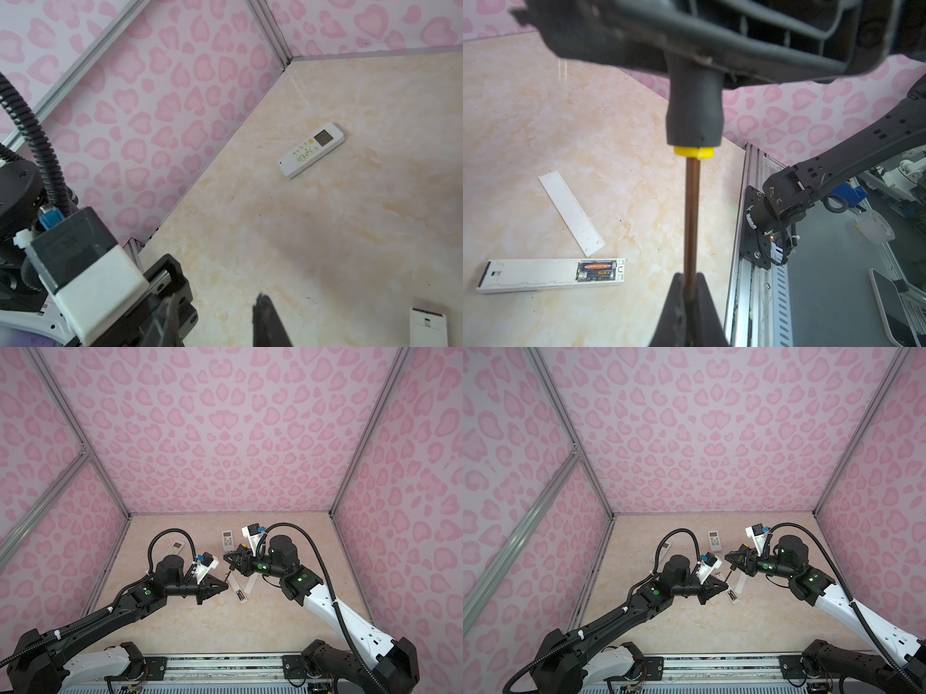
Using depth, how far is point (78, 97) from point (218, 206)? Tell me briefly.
Straight-line distance, point (78, 97) to point (218, 206): 42.3 centimeters.
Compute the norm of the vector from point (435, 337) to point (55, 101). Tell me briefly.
The straight-line distance between point (435, 337) and point (55, 101) is 72.1 centimeters.
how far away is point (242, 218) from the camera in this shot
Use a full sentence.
Seen from the camera, point (242, 218) lies at a depth of 54.1 centimeters.
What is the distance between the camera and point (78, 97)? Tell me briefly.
Point (78, 97) sits 58.2 centimeters from the camera.
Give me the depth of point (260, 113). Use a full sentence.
The distance between the camera and point (260, 113) comes out to 72.2 centimeters.
